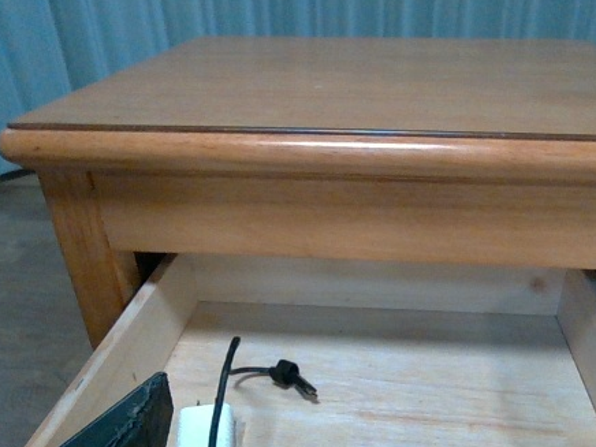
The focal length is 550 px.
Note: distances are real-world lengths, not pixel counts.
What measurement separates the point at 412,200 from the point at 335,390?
6.47 inches

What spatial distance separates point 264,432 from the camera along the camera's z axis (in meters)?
0.377

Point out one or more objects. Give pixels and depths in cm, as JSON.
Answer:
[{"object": "white charger", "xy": [204, 435], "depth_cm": 34.2}]

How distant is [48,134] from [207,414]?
0.676 feet

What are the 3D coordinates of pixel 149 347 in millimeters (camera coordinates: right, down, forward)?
(-111, 94, 412)

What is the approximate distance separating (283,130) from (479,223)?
13.6 cm

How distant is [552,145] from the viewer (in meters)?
0.310

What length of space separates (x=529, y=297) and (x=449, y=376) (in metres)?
0.117

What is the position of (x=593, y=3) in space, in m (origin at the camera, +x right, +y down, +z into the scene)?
(0.615, -0.458, 1.115)

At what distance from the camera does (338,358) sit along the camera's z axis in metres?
0.442

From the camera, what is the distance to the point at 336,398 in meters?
0.402

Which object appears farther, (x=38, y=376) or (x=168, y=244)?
(x=38, y=376)

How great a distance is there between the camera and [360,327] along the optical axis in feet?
1.564

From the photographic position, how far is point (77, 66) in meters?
1.344

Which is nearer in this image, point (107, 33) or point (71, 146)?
point (71, 146)

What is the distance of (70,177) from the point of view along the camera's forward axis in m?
0.368

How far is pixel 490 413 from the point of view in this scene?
1.242ft

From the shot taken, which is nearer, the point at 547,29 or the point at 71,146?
the point at 71,146
